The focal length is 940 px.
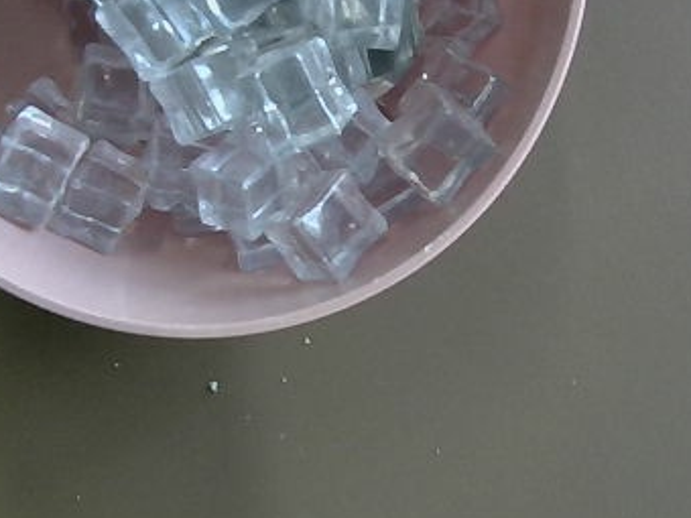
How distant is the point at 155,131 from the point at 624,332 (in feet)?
0.581

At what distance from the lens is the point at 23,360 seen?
34.7 centimetres

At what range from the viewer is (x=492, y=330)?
0.336m

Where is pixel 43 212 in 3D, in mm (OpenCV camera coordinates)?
(-86, -13, 274)

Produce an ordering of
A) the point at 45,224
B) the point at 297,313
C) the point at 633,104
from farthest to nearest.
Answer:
1. the point at 633,104
2. the point at 45,224
3. the point at 297,313

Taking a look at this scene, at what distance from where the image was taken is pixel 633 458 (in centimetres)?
33.7

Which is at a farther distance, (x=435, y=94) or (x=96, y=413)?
(x=96, y=413)

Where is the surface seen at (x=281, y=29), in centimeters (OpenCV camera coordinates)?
(-1.7, -6.0, 24.5)

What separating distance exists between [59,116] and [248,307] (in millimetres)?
87

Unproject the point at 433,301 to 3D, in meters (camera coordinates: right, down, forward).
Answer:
(0.032, 0.015, 0.336)

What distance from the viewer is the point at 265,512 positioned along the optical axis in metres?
0.346

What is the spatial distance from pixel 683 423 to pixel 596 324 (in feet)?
0.159

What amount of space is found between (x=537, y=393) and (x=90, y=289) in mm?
164

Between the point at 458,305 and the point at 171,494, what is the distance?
125mm

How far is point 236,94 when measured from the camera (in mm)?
249

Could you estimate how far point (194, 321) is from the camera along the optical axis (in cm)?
24.6

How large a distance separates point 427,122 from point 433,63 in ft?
0.076

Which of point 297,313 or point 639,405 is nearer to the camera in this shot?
point 297,313

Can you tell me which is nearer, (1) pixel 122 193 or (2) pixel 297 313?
(2) pixel 297 313

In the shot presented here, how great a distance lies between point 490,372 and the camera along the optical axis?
1.107 feet

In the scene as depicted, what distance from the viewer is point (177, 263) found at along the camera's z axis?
292mm

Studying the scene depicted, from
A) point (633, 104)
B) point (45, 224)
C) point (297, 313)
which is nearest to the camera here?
point (297, 313)

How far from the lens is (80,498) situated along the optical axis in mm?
349
